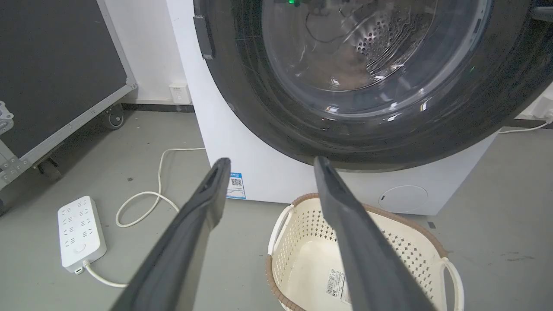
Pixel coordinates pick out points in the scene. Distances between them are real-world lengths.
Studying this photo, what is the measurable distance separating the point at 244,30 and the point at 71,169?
95.8 centimetres

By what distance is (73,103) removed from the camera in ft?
2.489

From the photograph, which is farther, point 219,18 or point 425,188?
point 425,188

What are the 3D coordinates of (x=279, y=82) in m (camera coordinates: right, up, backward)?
(0.008, 0.127, -0.394)

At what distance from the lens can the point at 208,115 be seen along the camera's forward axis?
0.452 m

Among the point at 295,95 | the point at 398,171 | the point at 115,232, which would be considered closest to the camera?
the point at 295,95

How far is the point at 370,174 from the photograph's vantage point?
49.7cm

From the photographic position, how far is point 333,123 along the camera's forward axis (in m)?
0.393

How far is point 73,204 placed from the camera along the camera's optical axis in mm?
641

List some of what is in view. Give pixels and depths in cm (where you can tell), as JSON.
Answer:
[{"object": "black wheeled flight case", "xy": [56, 73], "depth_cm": 68.6}, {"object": "machine", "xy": [268, 177], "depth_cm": 54.9}, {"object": "glass", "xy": [371, 52]}]

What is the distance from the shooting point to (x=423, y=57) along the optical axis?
34.7cm

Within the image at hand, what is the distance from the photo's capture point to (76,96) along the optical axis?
0.766 metres

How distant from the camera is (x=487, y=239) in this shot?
1.742ft

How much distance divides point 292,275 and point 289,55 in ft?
1.558

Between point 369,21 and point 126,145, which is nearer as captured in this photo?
point 369,21

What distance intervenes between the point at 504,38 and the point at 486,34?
0.071 feet

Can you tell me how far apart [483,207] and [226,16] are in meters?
0.848

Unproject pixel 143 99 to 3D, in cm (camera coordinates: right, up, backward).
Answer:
(-71.2, 27.5, -112.4)
